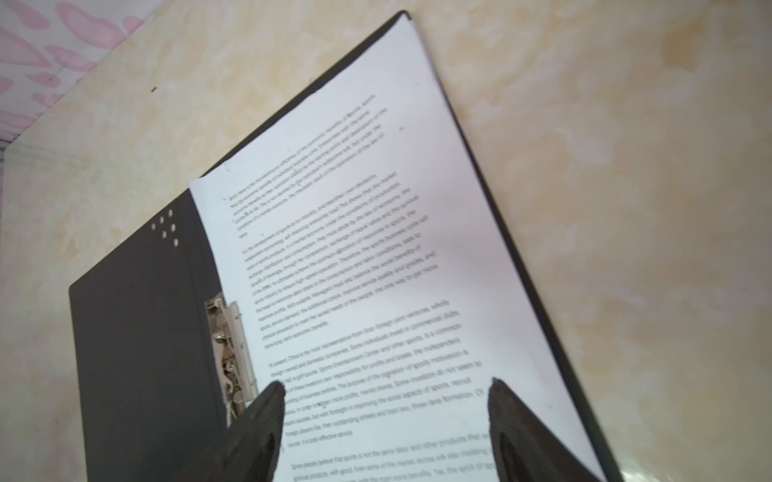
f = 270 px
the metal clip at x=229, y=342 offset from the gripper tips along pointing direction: 10.2 cm.
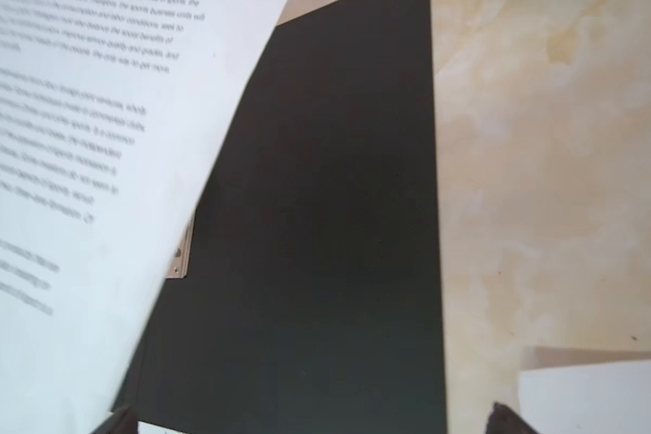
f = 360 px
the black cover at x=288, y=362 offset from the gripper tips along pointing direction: 10.5 cm.
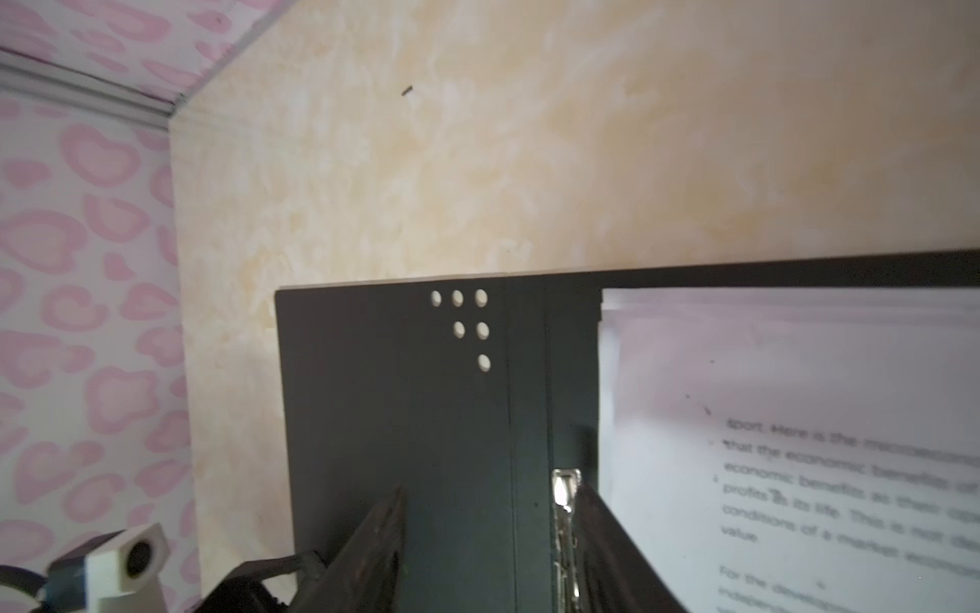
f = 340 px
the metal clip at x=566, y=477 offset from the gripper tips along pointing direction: 3.7 cm.
